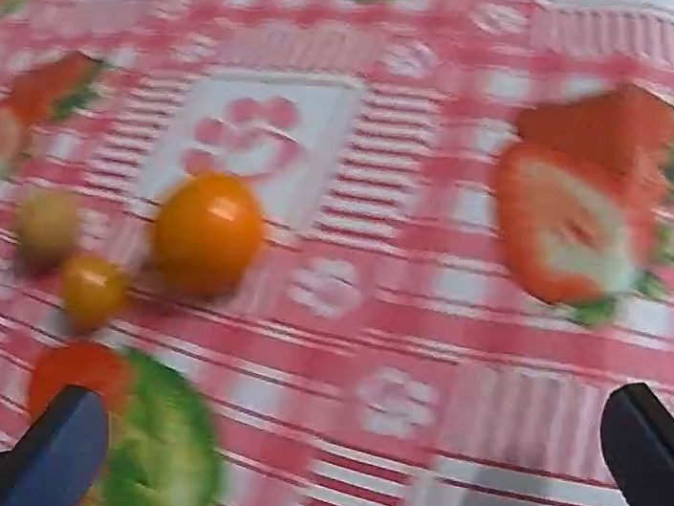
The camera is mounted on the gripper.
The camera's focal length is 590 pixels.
Query: Reading the picture like a line of English text, which of the tan oval fruit at (45, 214) or the small orange at (210, 223) would you reach first?
Result: The tan oval fruit
Query: If the small orange at (210, 223) is struck on the side facing toward the tan oval fruit at (45, 214), which way does it get knocked from the camera's view, left or right?
Result: Right
